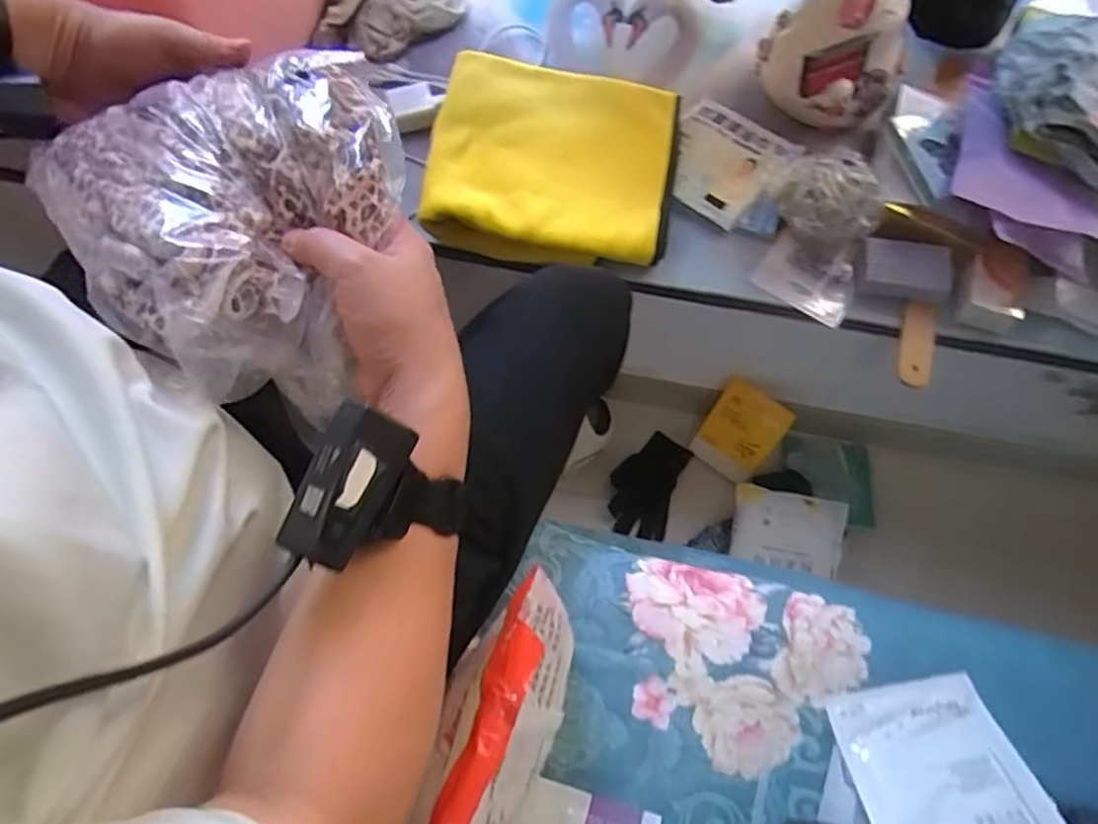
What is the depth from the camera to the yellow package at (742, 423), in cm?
99.3
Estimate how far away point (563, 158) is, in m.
0.737
